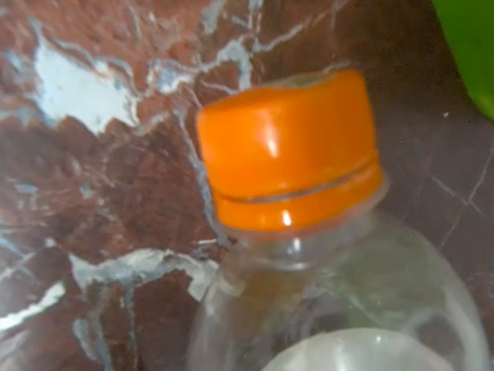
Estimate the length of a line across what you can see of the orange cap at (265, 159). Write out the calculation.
Actual size ~ 2.8 cm
Opposite edges: (207, 175), (374, 132)
Apparent size = sqrt((374 - 207)**2 + (175 - 132)**2) = 172 px
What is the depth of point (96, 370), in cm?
9.5
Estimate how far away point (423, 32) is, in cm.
11.0
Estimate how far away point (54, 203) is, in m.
0.083
